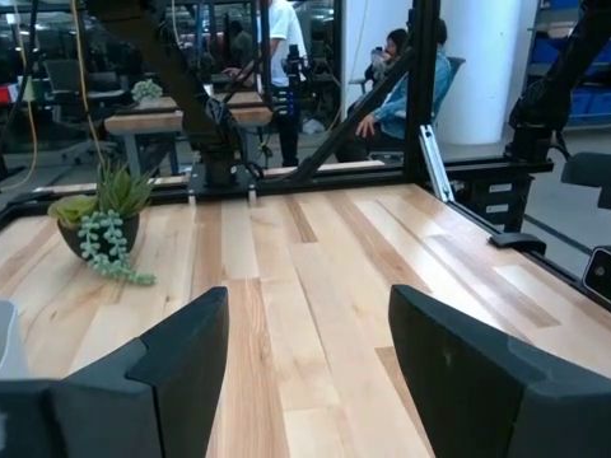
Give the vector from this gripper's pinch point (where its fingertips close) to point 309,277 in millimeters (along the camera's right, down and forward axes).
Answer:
(2, 37, 373)

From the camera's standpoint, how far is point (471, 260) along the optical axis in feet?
1.681

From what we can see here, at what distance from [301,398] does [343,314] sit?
0.387ft

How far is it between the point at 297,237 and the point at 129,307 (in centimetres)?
24.9

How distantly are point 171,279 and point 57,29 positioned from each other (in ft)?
13.091

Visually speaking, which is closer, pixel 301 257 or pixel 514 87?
pixel 301 257

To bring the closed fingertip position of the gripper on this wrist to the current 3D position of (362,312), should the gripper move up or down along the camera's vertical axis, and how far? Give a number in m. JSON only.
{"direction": "down", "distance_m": 0.063}

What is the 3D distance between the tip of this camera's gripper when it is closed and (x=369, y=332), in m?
0.292

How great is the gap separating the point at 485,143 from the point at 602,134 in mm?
1707

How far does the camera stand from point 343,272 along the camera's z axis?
49.1 centimetres

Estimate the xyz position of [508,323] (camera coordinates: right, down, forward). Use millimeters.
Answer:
(189, 89, 397)

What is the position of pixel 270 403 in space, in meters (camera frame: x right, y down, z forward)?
(-0.027, 0.132, 0.308)

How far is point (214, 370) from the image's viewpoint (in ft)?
0.290

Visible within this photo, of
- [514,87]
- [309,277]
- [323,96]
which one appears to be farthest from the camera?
[514,87]

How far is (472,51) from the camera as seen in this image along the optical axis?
364.3cm

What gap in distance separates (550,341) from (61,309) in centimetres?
48.1

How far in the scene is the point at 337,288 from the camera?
461 mm

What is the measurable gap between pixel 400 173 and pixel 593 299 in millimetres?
431

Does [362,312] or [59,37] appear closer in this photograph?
[362,312]

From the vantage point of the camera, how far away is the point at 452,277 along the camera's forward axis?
1.558 feet

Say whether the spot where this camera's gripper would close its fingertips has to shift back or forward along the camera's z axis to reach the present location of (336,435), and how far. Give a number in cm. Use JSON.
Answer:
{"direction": "forward", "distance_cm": 17.3}

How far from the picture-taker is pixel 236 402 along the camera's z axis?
1.015 ft

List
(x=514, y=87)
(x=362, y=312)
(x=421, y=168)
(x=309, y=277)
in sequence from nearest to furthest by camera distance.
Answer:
(x=362, y=312) < (x=309, y=277) < (x=421, y=168) < (x=514, y=87)

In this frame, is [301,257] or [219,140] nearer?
[301,257]

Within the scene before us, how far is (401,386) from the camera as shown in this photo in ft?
1.068

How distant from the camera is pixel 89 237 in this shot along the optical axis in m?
0.479

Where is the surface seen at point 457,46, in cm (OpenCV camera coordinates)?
(129.8, -156.7, 363.2)
